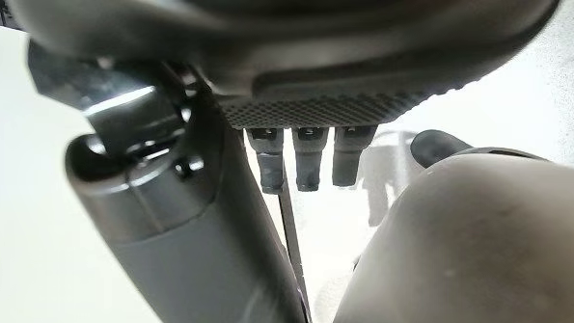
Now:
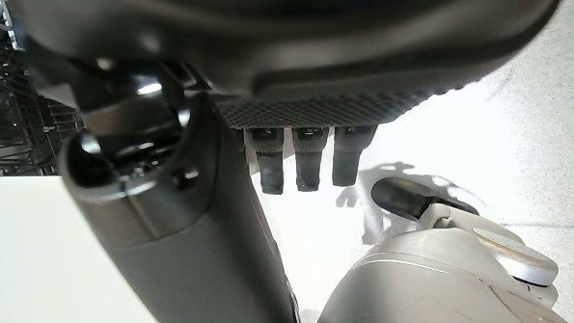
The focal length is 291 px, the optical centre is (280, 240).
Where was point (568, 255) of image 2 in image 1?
out of view
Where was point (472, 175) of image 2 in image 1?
[547, 148]
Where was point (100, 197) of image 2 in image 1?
on the gripper
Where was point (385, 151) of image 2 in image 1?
[457, 100]
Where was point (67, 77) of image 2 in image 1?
on the gripper
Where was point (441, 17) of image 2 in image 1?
on the gripper
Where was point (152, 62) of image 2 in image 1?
on the gripper
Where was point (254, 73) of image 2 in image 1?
on the gripper
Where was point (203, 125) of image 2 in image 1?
on the gripper
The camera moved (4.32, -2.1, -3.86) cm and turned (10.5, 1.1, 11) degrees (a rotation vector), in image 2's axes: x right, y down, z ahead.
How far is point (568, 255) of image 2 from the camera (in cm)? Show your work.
Same point in image 1: out of view, so can't triangulate
Depth ~ 54.8 cm
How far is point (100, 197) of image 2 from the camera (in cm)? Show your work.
Same point in image 1: it moves with the camera, so can't triangulate
Depth ~ 4.7 cm
